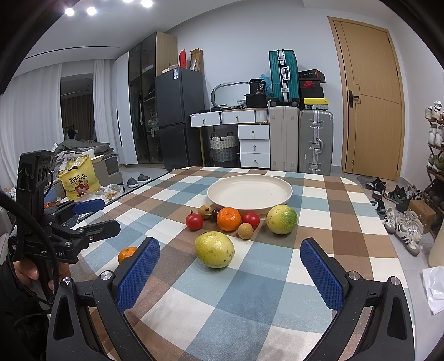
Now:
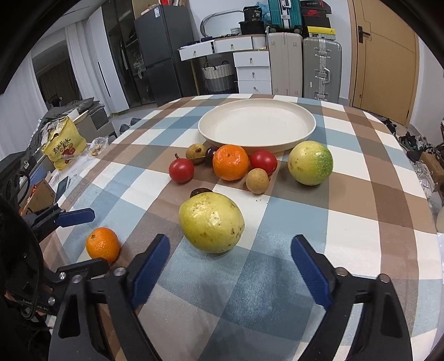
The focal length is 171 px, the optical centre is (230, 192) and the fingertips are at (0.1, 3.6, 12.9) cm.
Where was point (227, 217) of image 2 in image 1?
[224, 243]
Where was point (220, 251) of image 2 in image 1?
[218, 266]
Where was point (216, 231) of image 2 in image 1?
[218, 250]
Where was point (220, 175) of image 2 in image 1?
[221, 227]
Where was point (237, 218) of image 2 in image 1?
[230, 246]
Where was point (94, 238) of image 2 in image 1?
[128, 250]
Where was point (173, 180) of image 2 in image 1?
[187, 227]
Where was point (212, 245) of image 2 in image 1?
[214, 259]
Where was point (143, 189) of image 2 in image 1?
[163, 231]
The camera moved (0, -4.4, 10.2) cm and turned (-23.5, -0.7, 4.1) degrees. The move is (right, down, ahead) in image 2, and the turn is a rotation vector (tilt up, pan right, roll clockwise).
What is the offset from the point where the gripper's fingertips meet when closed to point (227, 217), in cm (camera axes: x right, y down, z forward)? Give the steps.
Match in image 1: (224, 243)
Lens distortion: small
With the camera's turn undone = (224, 243) rotated by (23.5, 0.7, -4.1) degrees = (227, 172)
Parallax in y = 172 − 217 = -45 px
Pixels from centre = 172 − 192 = -20 px
Depth = (focal length × move down − pixels from centre × move ahead) ÷ parallax = (171 × (-4.4) − (-20) × 10.2) ÷ (-45) = (-752.4 − (-204)) ÷ (-45) = -548.4 ÷ (-45) = 12.2 cm
Right of the camera = (x − centre x) × depth ÷ focal length = (227 − 230) × 12.2 ÷ 171 = -0.2 cm
Down from the camera = (y − centre y) × depth ÷ focal length = (217 − 192) × 12.2 ÷ 171 = 1.8 cm
From the fingertips = (right, down, depth) − fingertips = (-0.2, 1.8, 12.2) − (0.1, 3.6, 12.9) = (-0.3, -1.8, -0.7) cm
Would closing now pinch that exact spot? no
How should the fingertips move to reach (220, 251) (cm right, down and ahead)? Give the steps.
Match in image 1: (218, 266)
Lens distortion: too large to triangulate
Depth by eye ≈ 13.8 cm
Right of the camera ≈ -0.8 cm
Down from the camera ≈ 5.0 cm
From the fingertips = (right, down, depth) − fingertips = (-0.8, 5.0, 13.8) − (0.1, 3.6, 12.9) = (-0.9, 1.4, 0.9) cm
Would closing now pinch that exact spot? maybe
